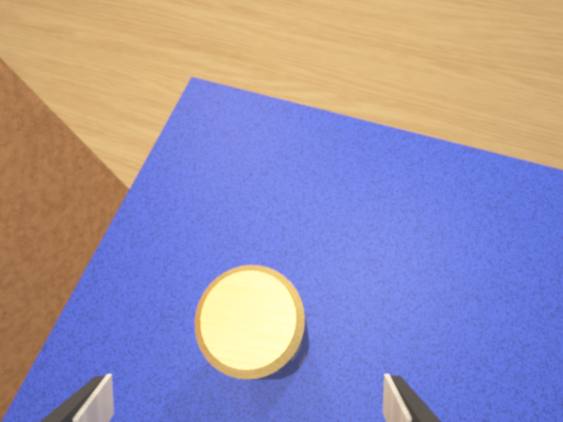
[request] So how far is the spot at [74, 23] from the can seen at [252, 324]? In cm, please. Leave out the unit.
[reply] 176.9
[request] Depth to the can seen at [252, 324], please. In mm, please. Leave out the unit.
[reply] 187
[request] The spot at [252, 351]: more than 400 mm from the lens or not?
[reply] No
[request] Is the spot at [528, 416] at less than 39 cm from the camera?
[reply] Yes
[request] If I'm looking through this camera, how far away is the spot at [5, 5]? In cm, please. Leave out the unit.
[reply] 163.4
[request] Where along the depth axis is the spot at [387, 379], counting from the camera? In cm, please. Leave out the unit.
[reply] 15.1
